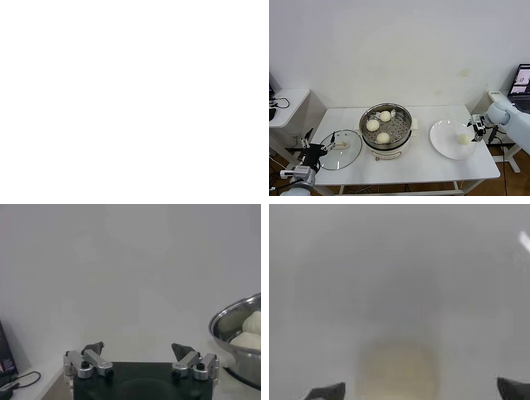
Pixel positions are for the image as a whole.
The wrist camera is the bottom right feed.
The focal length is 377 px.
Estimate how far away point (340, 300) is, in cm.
33.7
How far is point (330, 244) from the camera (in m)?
0.33
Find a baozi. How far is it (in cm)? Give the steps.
Pixel: (397, 379)
Endpoints: (356, 381), (439, 381)
Size in pixels = 439 - 356 = 83 px
True size ~ 8.0 cm
Depth = focal length * true size / size in pixels = 377 * 8.0 / 83 = 36.3 cm
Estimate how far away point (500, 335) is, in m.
0.38
